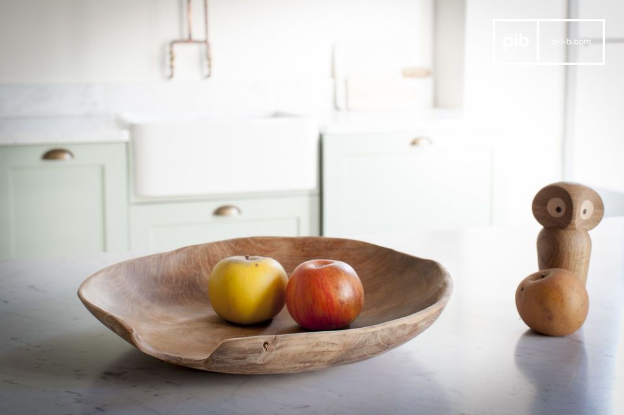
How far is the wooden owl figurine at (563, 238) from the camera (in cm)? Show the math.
Opposite edges: (582, 184), (582, 282)
Actual size ≈ 12.1 cm
Size in pixels = 282 − 184 = 98 px
Focal length ≈ 730 px
Distance from the camera = focal length × actual size / size in pixels = 730 × 12.1 / 98 = 90.1 cm
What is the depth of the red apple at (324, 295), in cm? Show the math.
Opposite edges: (285, 295), (364, 295)
Actual size ≈ 8.5 cm
Size in pixels = 364 − 285 = 79 px
Distance from the camera = focal length × actual size / size in pixels = 730 × 8.5 / 79 = 78.5 cm
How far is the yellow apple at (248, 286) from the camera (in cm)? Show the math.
Opposite edges: (207, 290), (285, 290)
Actual size ≈ 8.8 cm
Size in pixels = 285 − 207 = 78 px
Distance from the camera = focal length × actual size / size in pixels = 730 × 8.8 / 78 = 82.4 cm
